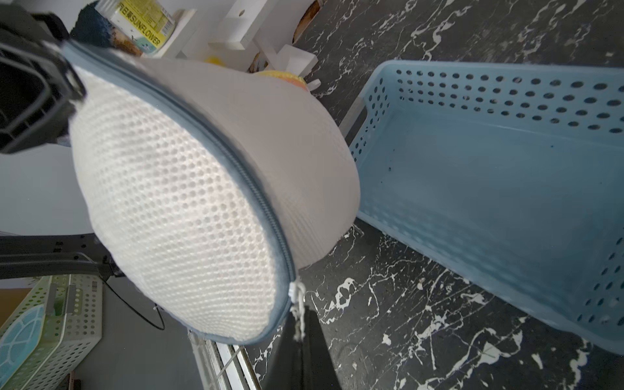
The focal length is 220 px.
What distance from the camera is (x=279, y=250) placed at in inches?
3.57

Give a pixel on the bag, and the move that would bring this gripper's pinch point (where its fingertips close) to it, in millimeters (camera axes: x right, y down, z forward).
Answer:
(175, 202), offset (-50, -49, -11)

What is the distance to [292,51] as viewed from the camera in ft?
1.959

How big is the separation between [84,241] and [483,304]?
58.8cm

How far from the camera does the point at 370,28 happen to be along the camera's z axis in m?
0.496

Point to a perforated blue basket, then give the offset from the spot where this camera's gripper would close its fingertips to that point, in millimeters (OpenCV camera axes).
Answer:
[507,169], offset (254, -84, 176)

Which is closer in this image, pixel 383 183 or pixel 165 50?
pixel 383 183

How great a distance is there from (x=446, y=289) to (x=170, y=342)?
0.504 meters

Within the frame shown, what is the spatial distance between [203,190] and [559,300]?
0.331 m

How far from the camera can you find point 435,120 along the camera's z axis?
33.8 cm

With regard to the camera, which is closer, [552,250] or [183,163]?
[183,163]

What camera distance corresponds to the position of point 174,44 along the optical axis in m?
0.385

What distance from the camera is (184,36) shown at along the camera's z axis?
15.34 inches

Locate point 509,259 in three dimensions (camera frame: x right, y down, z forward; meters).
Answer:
(0.228, 0.063, 0.241)

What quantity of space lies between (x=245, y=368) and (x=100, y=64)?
401mm

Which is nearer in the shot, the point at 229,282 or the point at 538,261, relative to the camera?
the point at 229,282

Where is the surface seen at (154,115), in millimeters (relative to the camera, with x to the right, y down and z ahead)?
(-53, -27, 77)

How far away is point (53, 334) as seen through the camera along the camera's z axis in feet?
1.605

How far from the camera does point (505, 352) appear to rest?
217 millimetres

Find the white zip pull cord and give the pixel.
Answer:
(297, 296)
